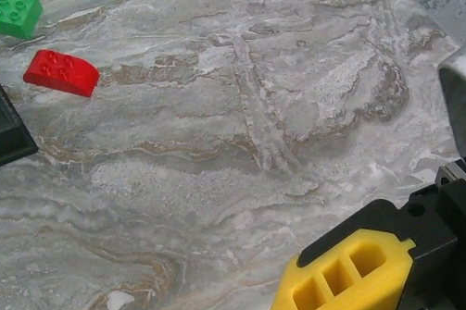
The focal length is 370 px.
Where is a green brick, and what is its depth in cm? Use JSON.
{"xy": [16, 11], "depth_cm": 36.6}
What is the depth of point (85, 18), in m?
0.410
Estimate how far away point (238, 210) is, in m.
0.367
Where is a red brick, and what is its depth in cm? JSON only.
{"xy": [62, 71], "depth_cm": 35.5}
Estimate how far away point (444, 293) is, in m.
0.143
